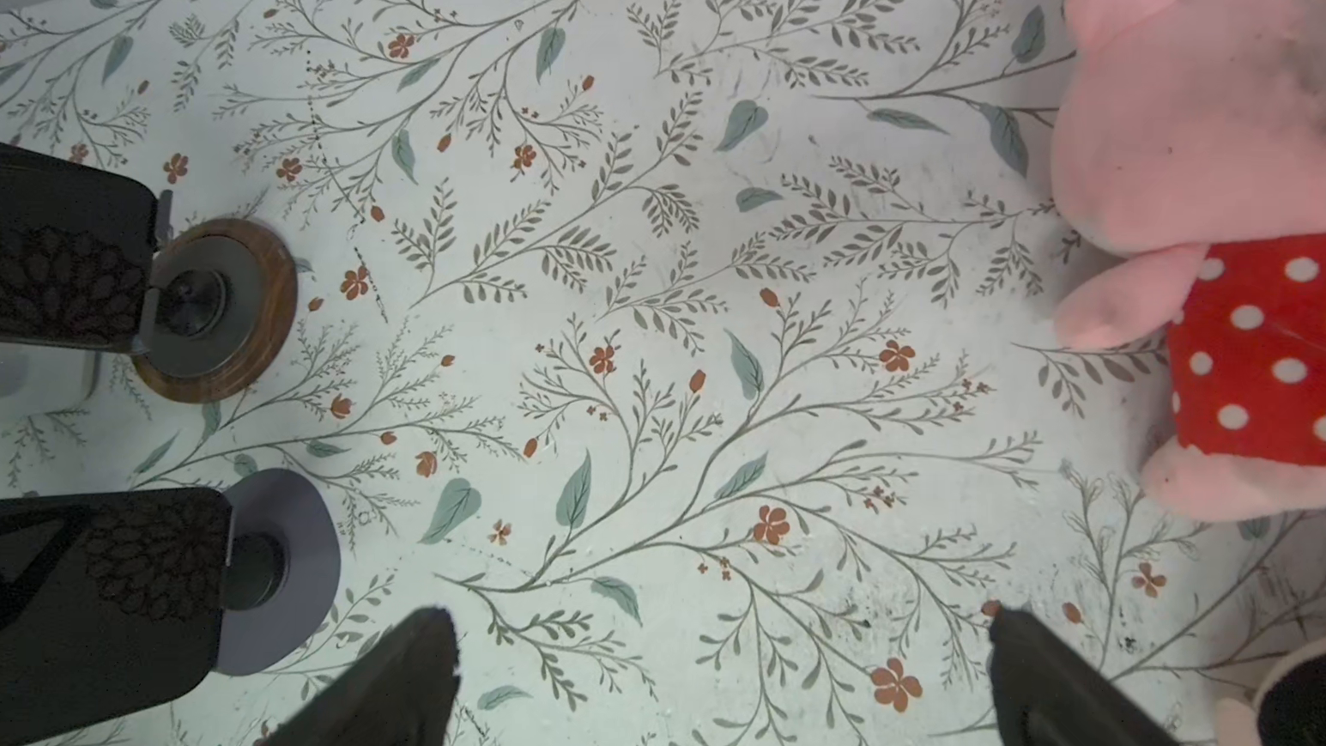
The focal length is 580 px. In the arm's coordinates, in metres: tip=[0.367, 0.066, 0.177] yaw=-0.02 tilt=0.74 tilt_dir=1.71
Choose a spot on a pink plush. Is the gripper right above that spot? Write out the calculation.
Pink plush: at (1224, 124)
Where the gripper would land: (774, 540)
Gap right in the image ≈ 0.155 m
Gap up in the image ≈ 0.127 m
Image right, in the arm's axes = (cos(yaw), sin(yaw)) = (cos(-0.02), sin(-0.02)) = (1.000, -0.020)
Image up, in the arm's axes = (-sin(yaw), cos(yaw)) = (0.020, 1.000)
Move = gap right * image right + gap up * image up = 0.155 * (1.000, -0.020) + 0.127 * (0.020, 1.000) = (0.158, 0.124) m
Target = tip + move = (0.367, 0.066) + (0.158, 0.124) = (0.525, 0.190) m
Length of the move = sqrt(0.158^2 + 0.124^2) = 0.201 m
Lined up (within 0.02 m)? 0.201 >= 0.02, so no
